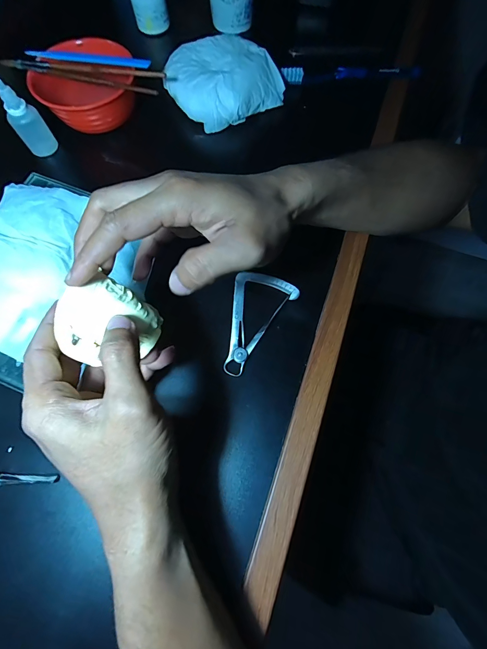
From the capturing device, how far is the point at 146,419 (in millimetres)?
172

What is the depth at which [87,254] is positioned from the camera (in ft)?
0.62

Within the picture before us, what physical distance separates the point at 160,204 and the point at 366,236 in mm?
212

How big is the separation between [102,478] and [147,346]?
9.1cm

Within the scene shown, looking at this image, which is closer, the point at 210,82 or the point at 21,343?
the point at 21,343

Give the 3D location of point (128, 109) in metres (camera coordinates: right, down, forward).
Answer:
(-0.125, -0.234, 0.346)

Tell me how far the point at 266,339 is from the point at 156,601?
187 millimetres

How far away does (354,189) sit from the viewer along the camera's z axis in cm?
24.5

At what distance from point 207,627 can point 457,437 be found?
0.28m

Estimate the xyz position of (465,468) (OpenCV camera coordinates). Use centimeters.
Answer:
(20.9, 13.5, 29.6)

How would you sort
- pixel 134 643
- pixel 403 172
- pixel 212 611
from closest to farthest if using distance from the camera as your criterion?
pixel 134 643 → pixel 212 611 → pixel 403 172

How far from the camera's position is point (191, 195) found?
0.19 m

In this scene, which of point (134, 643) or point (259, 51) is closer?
point (134, 643)

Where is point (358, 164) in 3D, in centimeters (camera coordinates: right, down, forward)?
(9.1, -12.6, 24.7)

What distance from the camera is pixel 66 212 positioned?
322 millimetres

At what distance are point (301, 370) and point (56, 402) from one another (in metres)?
0.19

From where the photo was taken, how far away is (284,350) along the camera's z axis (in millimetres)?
287

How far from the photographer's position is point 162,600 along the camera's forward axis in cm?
16.8

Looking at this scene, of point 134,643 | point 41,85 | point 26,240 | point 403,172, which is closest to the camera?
point 134,643

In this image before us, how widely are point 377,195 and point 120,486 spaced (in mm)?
276

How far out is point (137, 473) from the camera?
0.576 feet

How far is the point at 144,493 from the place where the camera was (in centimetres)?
17.7

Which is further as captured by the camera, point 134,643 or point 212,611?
point 212,611
